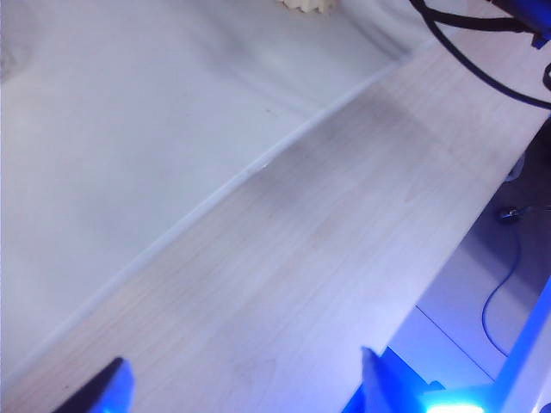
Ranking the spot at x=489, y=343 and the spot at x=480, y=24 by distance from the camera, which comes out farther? The farther one is the spot at x=489, y=343.
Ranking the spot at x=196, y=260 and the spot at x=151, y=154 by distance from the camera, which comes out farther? The farther one is the spot at x=196, y=260.
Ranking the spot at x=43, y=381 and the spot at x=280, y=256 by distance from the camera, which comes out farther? The farther one is the spot at x=280, y=256.
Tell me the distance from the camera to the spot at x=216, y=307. 26.9 cm.
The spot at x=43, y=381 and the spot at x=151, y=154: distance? 14.8 cm or so.
